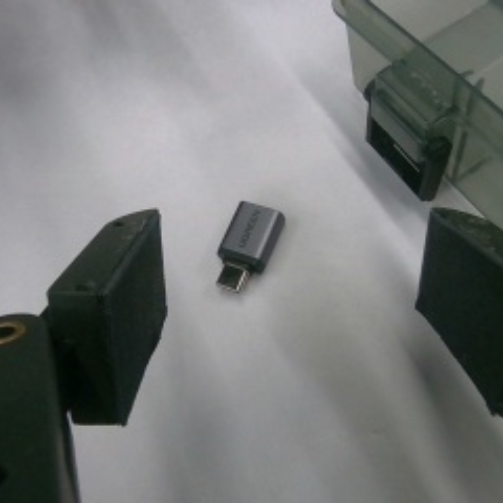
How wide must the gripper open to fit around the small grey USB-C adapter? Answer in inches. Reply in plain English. Approximately 0.6 inches.
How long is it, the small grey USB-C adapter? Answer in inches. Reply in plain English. Somewhere around 1.0 inches.
